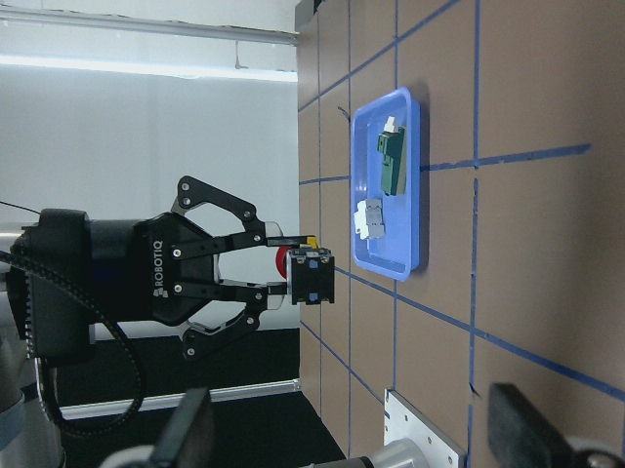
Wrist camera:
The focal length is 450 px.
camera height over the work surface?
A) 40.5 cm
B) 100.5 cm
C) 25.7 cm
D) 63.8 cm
A) 40.5 cm
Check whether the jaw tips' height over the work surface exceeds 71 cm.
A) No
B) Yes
A) No
